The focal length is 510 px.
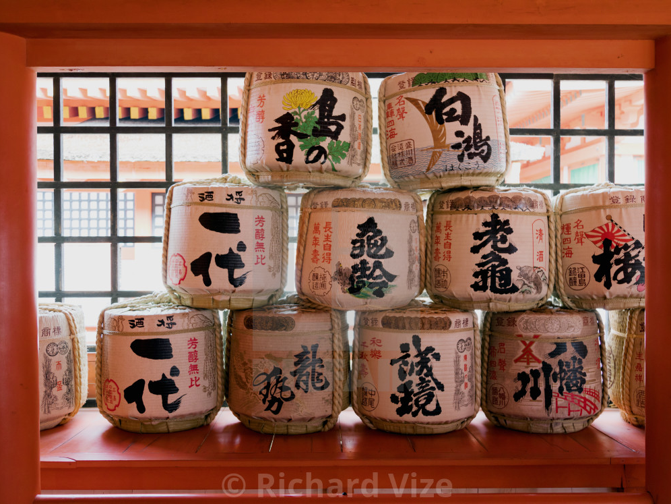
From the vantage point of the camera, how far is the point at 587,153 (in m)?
1.96

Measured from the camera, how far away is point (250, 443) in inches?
56.6

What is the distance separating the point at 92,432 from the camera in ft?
5.02

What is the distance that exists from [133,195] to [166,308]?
1.86ft

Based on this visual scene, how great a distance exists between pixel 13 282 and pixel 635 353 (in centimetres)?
168

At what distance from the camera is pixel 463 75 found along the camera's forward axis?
1542mm

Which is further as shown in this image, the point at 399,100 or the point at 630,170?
the point at 630,170

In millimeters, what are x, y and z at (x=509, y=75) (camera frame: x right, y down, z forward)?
(652, -661, 1895)

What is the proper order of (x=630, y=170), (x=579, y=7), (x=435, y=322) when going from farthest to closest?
1. (x=630, y=170)
2. (x=435, y=322)
3. (x=579, y=7)

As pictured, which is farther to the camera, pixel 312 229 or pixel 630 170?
pixel 630 170

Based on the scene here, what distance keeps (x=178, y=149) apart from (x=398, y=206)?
910 millimetres

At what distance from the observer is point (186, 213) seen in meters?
1.48

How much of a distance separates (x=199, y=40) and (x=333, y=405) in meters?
1.05

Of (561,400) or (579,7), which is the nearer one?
(579,7)

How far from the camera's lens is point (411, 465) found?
4.39 feet

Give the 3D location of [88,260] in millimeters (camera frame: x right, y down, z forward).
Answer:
(-891, 29, 1831)

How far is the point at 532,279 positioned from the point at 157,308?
112 cm

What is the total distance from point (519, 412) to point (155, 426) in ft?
3.55

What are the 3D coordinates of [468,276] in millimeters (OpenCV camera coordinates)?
(391, 73, 1487)

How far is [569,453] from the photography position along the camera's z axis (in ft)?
4.55

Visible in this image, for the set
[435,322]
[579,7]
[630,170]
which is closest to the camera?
[579,7]

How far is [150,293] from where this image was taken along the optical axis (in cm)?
178

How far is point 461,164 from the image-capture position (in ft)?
4.96
